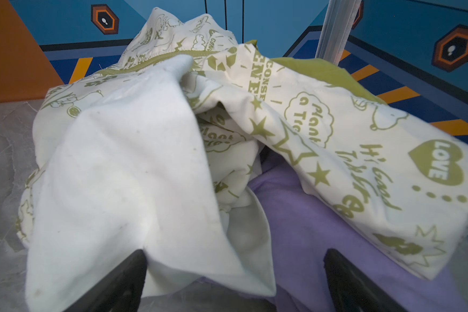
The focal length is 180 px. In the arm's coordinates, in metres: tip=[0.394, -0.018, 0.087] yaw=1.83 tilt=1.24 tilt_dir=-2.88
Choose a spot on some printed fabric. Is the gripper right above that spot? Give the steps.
Printed fabric: at (372, 166)
Where the gripper would land: (235, 289)
Offset right in the picture ~ 0.089 m
Offset up in the picture ~ 0.043 m
Picture right, in the arm's axes = (cos(yaw), sin(yaw)) = (cos(1.83), sin(1.83)) = (-0.256, 0.967)
Picture up, in the arm's axes = (-sin(yaw), cos(yaw)) = (-0.967, -0.256)
Move = offset right * picture right + offset up * picture up = 0.089 * (-0.256, 0.967) + 0.043 * (-0.967, -0.256) = (-0.064, 0.075) m
Goal = tip + move = (0.394, -0.018) + (-0.064, 0.075) = (0.330, 0.057) m
Length of the move = sqrt((-0.064)**2 + 0.075**2) = 0.099 m
Lined up (within 0.02 m)? 0.099 >= 0.02, so no
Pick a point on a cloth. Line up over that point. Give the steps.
Cloth: at (317, 236)
Where the gripper would land: (235, 289)
Offset right in the picture ~ 0.052 m
Offset up in the picture ~ 0.013 m
Picture right, in the arm's axes = (cos(yaw), sin(yaw)) = (cos(1.83), sin(1.83)) = (-0.256, 0.967)
Picture up, in the arm's axes = (-sin(yaw), cos(yaw)) = (-0.967, -0.256)
Move = offset right * picture right + offset up * picture up = 0.052 * (-0.256, 0.967) + 0.013 * (-0.967, -0.256) = (-0.026, 0.047) m
Goal = tip + move = (0.394, -0.018) + (-0.026, 0.047) = (0.368, 0.029) m
Length of the move = sqrt((-0.026)**2 + 0.047**2) = 0.054 m
Lined up to begin with (within 0.02 m)? 0.054 >= 0.02, so no
